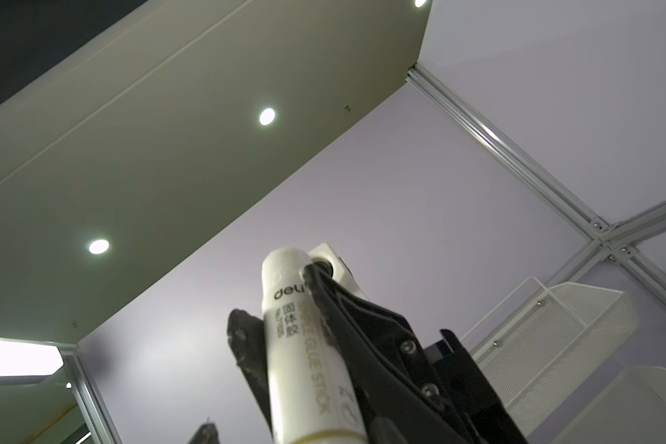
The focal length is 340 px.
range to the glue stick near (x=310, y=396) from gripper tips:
0.7 in
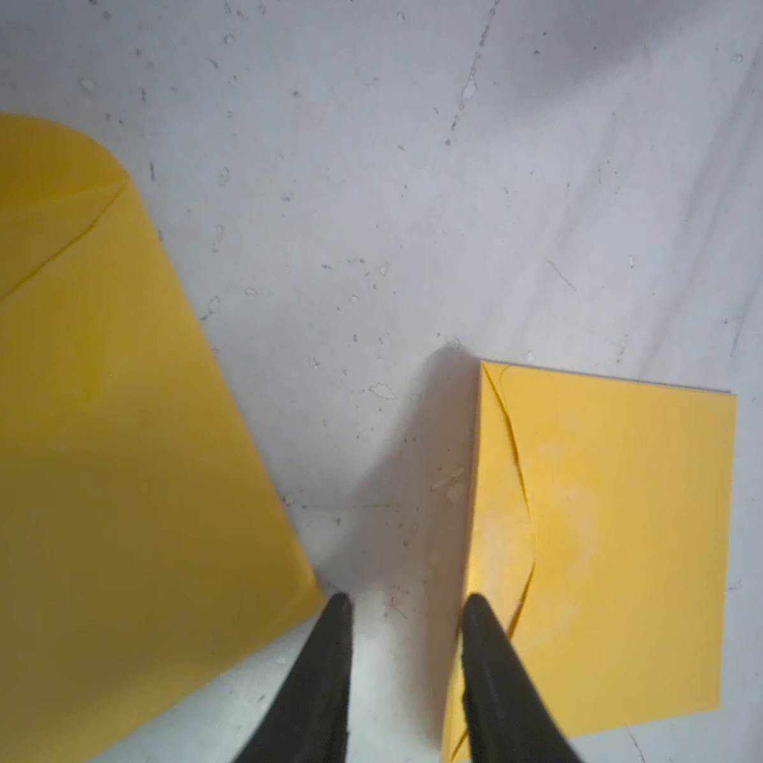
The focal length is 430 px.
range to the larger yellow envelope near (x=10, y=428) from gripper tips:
3.8 in
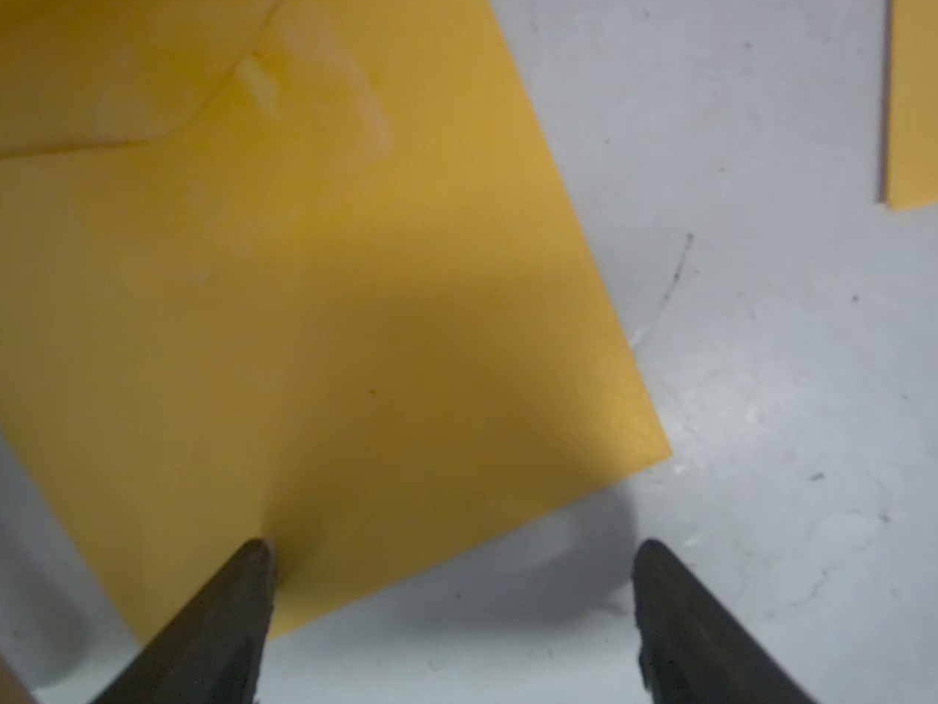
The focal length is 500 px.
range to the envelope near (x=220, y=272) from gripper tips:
2.7 in
